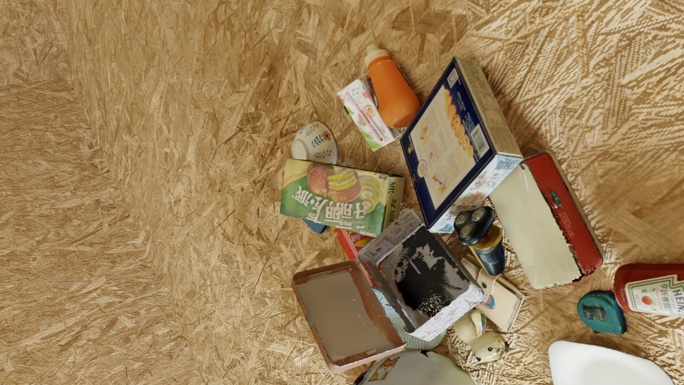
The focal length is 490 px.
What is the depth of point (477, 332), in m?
0.779
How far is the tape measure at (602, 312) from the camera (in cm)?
64.1
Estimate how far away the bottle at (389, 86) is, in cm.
80.6
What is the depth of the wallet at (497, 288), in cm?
78.7
